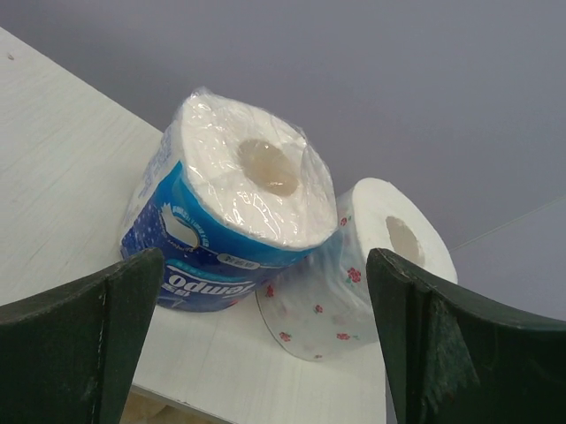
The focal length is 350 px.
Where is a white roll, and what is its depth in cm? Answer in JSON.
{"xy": [315, 306], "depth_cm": 23.4}
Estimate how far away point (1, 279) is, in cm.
18.8
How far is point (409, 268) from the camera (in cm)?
11.5
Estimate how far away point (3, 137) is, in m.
0.23
